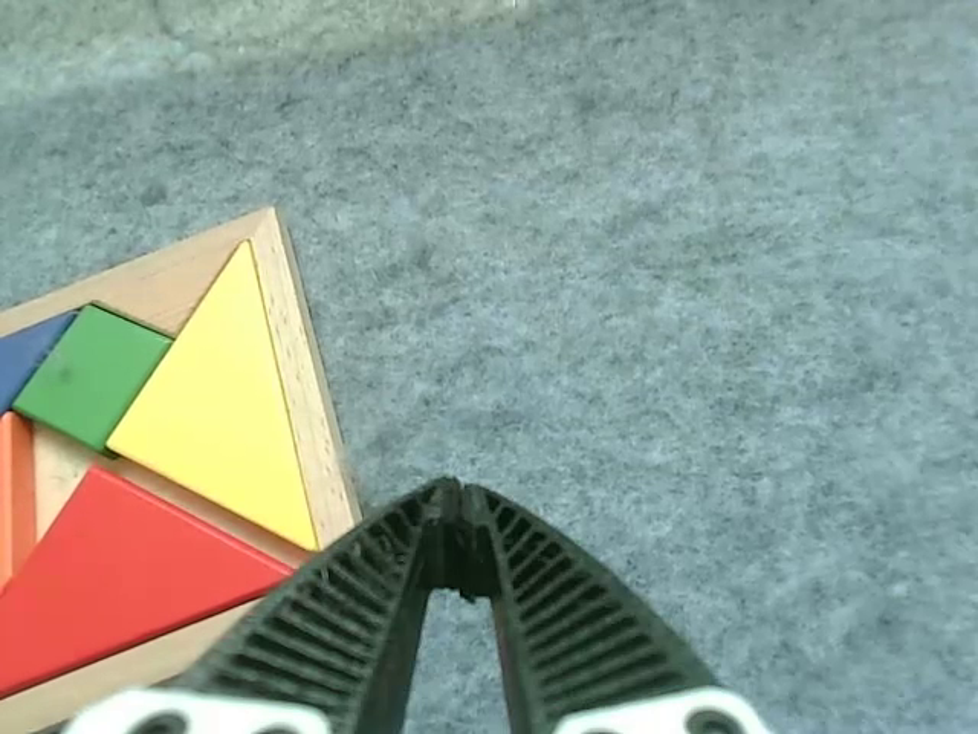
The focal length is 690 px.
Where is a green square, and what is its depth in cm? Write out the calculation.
Pixel: (83, 389)
Edge pixels: (58, 429), (124, 319)
Apparent size = √((124 − 58)² + (429 − 319)²) = 128 px
Physical size ≈ 3.4 cm
Depth = focal length × physical size / apparent size = 690 × 3.4 / 128 = 18.3 cm
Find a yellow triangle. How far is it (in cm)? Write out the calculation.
Pixel: (208, 424)
Edge pixels: (115, 432), (282, 395)
Apparent size = √((282 − 115)² + (432 − 395)²) = 171 px
Physical size ≈ 4.5 cm
Depth = focal length × physical size / apparent size = 690 × 4.5 / 171 = 18.2 cm
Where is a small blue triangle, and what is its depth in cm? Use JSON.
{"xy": [28, 344], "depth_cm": 19.7}
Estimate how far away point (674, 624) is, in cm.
15.0
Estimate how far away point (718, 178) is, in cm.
19.5
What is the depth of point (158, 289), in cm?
19.8
